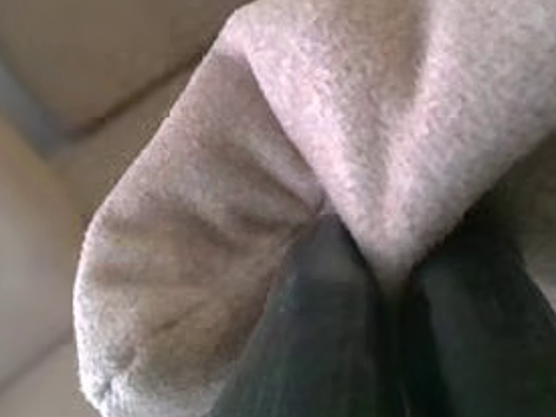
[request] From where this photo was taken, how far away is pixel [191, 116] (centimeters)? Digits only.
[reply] 10.6
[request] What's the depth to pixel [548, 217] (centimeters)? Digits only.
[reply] 8.6
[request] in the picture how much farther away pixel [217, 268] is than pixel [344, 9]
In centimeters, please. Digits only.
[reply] 2.3
